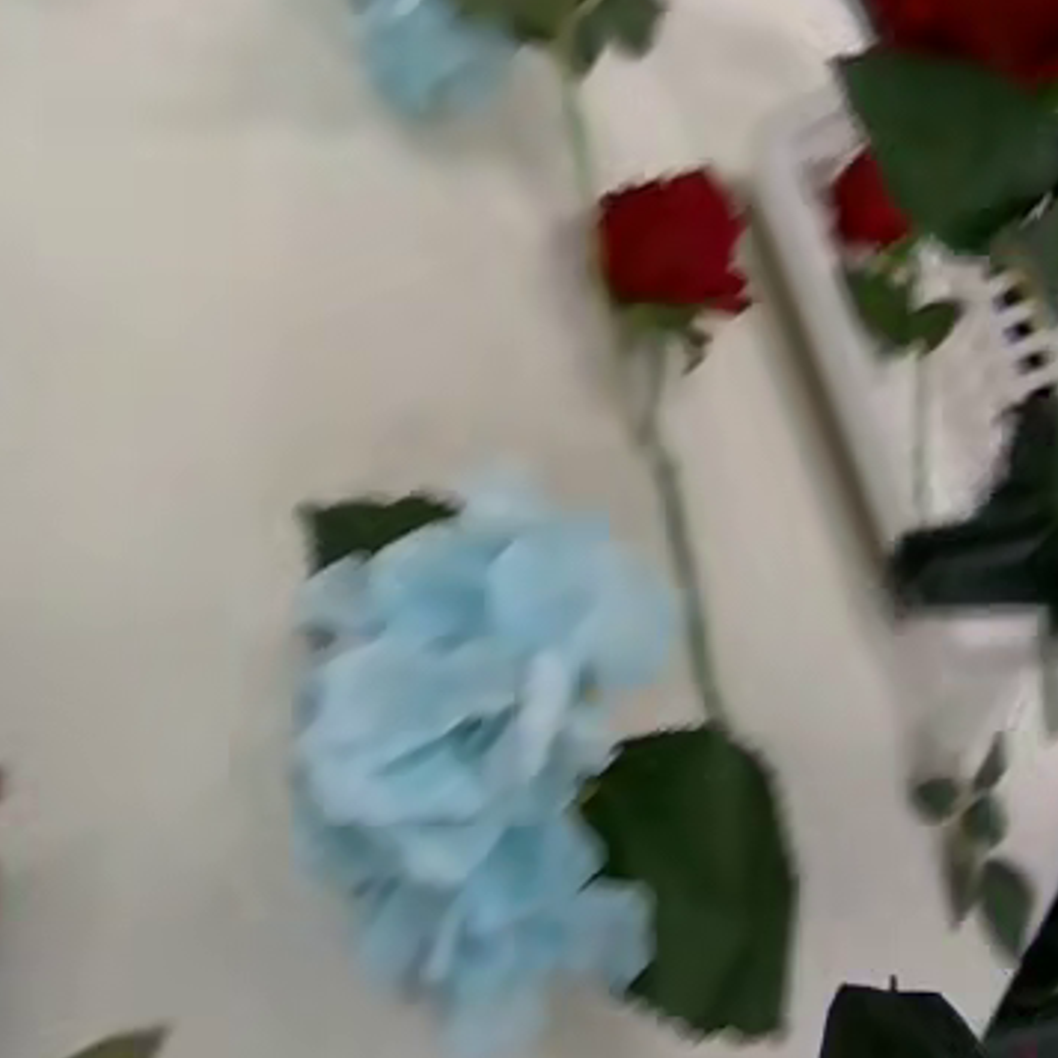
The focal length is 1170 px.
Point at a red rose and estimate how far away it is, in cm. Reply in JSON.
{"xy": [676, 239], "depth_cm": 54.7}
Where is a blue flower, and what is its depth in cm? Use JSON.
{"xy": [447, 726], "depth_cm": 34.2}
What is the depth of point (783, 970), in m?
0.350
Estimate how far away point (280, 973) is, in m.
0.343
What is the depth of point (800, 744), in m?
0.598
